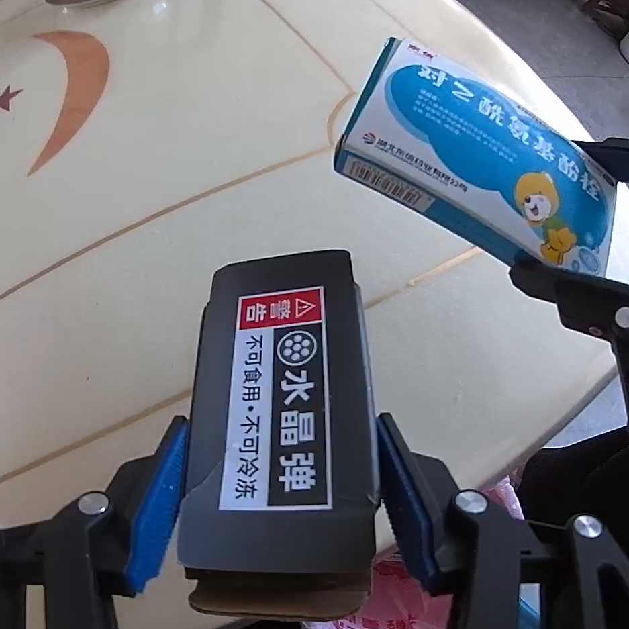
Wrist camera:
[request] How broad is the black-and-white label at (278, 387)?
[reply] approximately 1.0 in
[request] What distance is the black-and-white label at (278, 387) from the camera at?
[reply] approximately 4.3 in
